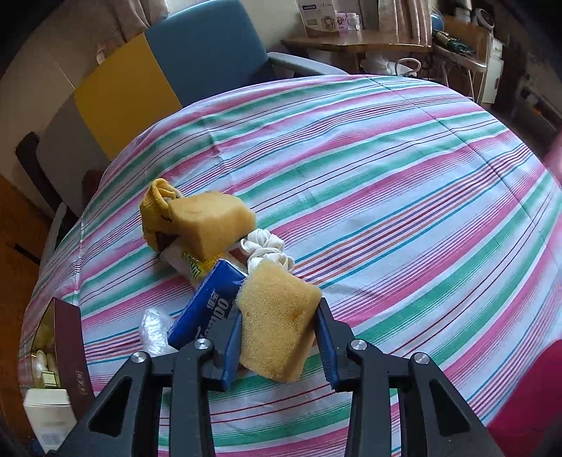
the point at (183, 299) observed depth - 194 mm.
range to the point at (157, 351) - 138 mm.
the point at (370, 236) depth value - 177 mm.
